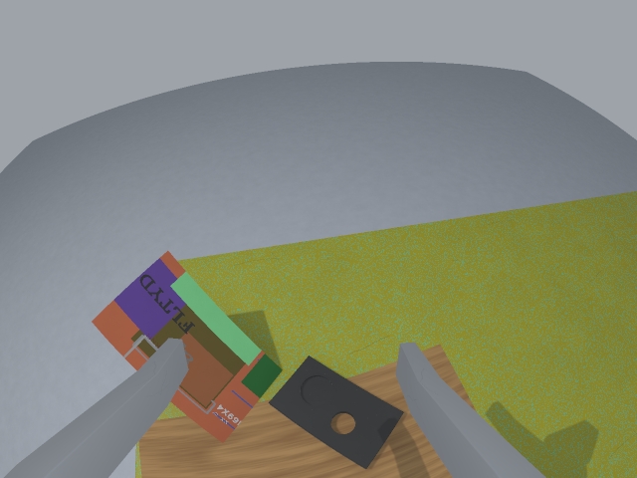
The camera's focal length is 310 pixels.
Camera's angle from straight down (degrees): 46°
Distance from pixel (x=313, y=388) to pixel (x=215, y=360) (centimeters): 9.6 cm
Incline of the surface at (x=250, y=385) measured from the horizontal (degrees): 45°
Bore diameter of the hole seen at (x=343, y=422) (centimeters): 2.2 cm
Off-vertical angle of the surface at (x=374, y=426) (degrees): 90°
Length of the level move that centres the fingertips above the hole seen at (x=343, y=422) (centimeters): 2.6 cm
